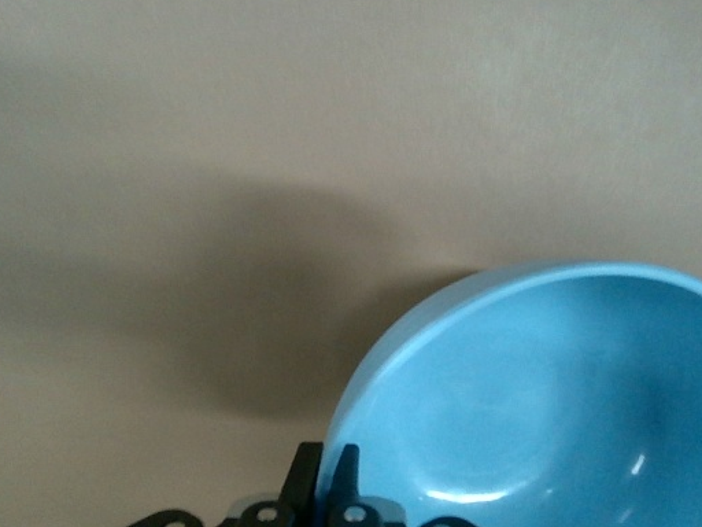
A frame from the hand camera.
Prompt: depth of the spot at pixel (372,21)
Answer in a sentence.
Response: The distance from the camera to the spot at pixel (372,21) is 10.0 inches.

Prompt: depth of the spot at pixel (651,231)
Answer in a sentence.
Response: The distance from the camera to the spot at pixel (651,231) is 12.0 inches.

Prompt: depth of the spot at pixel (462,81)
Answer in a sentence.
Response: The distance from the camera to the spot at pixel (462,81) is 10.5 inches.

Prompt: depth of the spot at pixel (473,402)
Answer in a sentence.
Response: The distance from the camera to the spot at pixel (473,402) is 7.2 inches.

